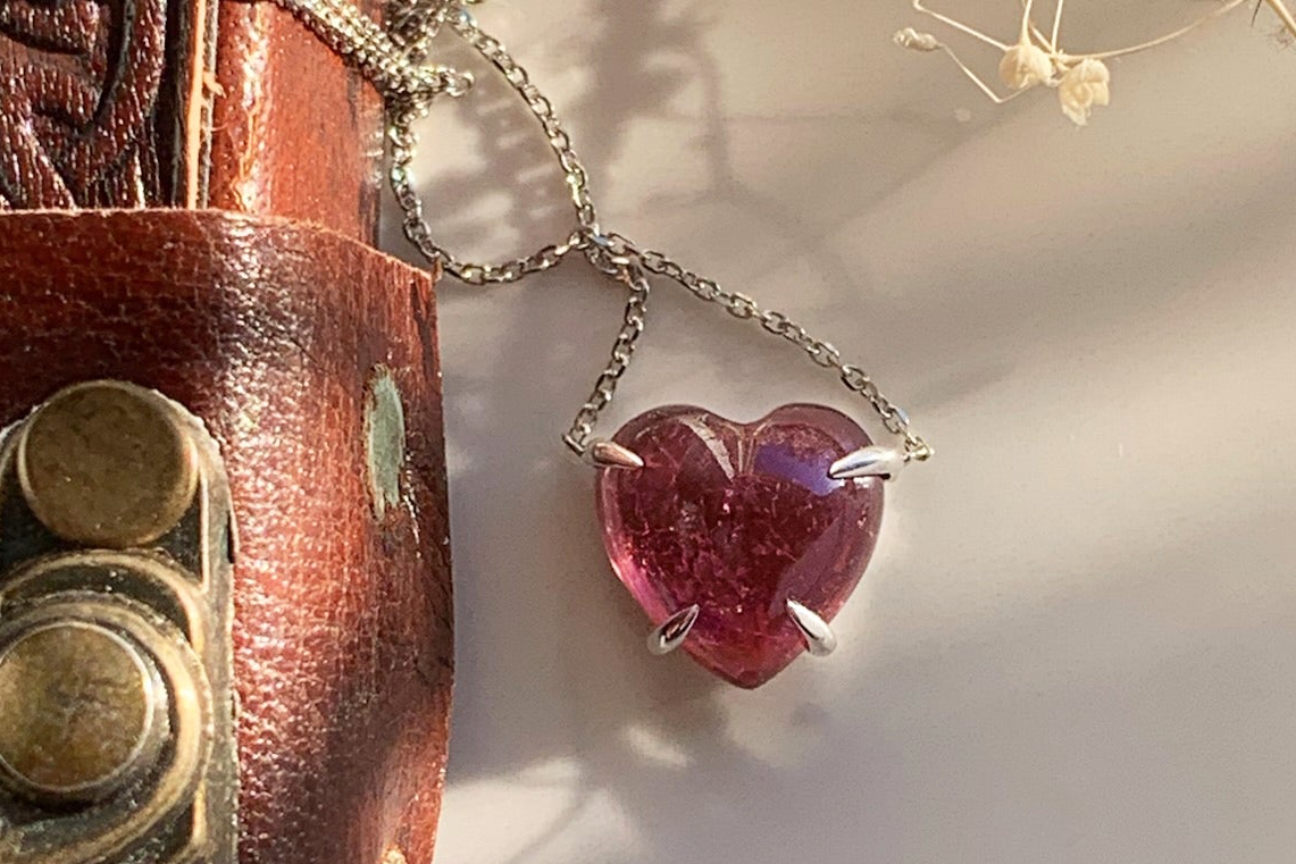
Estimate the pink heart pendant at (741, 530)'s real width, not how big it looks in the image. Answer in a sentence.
I'd estimate 15 mm.

